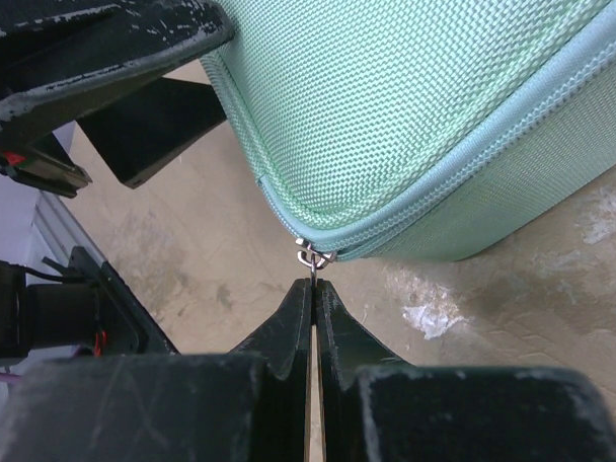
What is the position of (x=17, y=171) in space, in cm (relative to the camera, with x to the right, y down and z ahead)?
(-10.5, -2.2, 14.7)

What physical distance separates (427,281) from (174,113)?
156 mm

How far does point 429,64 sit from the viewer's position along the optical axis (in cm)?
9.6

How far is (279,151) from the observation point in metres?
0.13

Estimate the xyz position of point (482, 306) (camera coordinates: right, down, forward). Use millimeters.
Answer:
(77, 33, 172)

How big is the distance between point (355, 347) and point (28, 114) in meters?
0.11

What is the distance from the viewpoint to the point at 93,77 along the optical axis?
0.414 ft

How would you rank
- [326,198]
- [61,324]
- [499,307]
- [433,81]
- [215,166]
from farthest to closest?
1. [61,324]
2. [215,166]
3. [499,307]
4. [326,198]
5. [433,81]

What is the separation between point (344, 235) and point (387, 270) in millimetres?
96

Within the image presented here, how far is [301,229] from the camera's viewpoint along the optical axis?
12.6cm

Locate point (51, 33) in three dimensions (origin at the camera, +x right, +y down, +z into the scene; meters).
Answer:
(-0.080, -0.061, 0.126)

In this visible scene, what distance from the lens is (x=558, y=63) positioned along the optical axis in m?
0.08

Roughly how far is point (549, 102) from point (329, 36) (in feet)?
0.21

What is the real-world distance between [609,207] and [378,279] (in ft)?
0.34

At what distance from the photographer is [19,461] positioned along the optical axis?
2.9 centimetres

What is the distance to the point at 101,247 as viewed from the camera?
1.481 feet

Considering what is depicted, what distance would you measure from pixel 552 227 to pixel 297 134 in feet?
0.36

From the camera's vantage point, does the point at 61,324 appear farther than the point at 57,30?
Yes

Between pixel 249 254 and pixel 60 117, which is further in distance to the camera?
pixel 249 254

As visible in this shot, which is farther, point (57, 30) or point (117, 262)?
point (117, 262)

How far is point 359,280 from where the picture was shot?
21.6 cm

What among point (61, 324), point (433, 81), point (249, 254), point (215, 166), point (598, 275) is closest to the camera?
point (433, 81)

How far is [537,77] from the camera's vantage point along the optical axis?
0.08 metres
